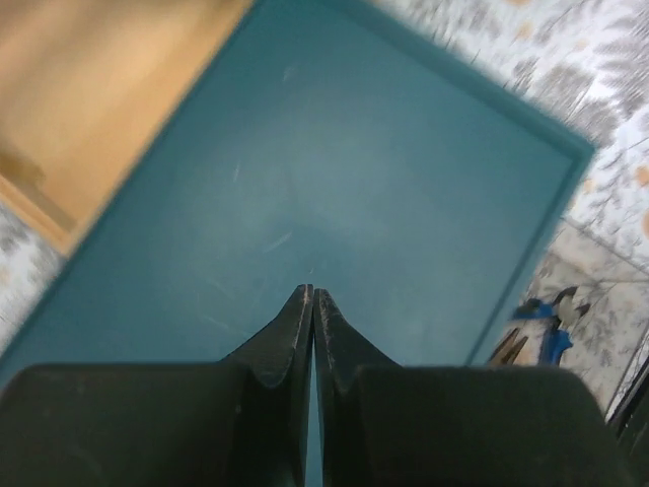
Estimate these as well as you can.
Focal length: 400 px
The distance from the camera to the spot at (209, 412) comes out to 31 mm.
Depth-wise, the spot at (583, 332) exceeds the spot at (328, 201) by 172 mm.
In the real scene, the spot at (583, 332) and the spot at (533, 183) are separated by 248 mm, point to point.
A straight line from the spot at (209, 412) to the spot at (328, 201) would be 206 mm long.
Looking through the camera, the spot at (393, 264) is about 232 mm away.
